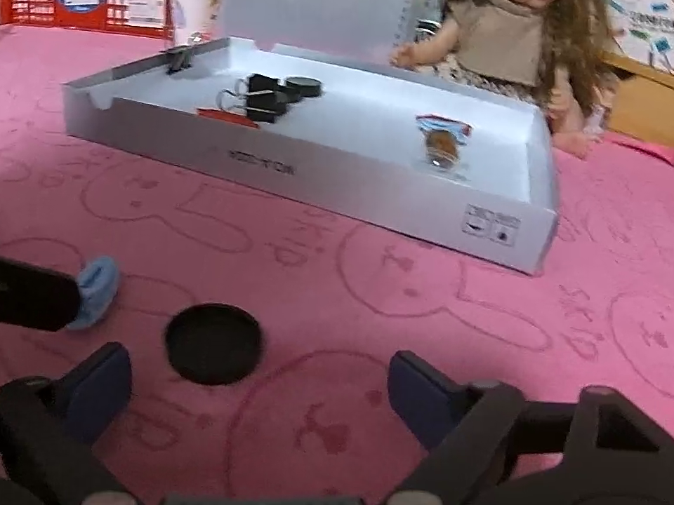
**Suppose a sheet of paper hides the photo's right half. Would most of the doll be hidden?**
yes

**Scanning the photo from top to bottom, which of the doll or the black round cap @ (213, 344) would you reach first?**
the doll

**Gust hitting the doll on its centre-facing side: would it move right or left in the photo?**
right

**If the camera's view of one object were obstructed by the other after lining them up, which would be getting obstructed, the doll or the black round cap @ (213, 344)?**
the doll

